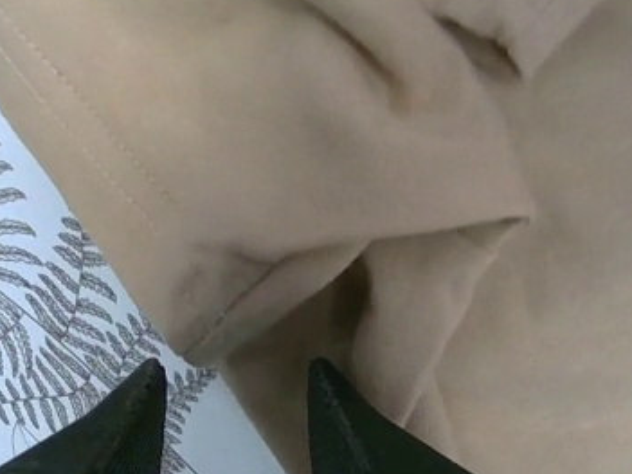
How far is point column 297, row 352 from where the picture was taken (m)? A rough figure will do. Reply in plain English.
From the viewpoint of this photo, point column 297, row 352 is 0.15 m away.

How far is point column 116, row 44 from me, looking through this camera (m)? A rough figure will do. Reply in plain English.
The camera is separated from point column 116, row 44 by 0.14 m.

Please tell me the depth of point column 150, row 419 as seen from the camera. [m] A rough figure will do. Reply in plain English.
The distance from the camera to point column 150, row 419 comes out to 0.12 m.

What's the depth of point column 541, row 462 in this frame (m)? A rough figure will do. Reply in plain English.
Seen from the camera, point column 541, row 462 lies at a depth of 0.15 m.

